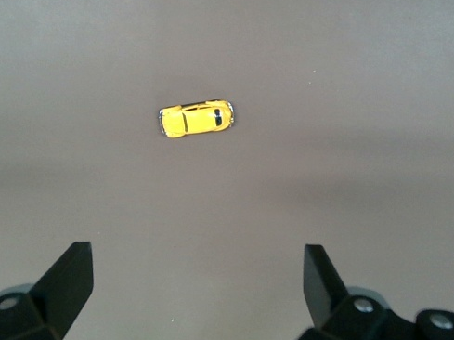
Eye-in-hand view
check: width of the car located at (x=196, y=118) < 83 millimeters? Yes.
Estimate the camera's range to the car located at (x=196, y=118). 53.2 centimeters.
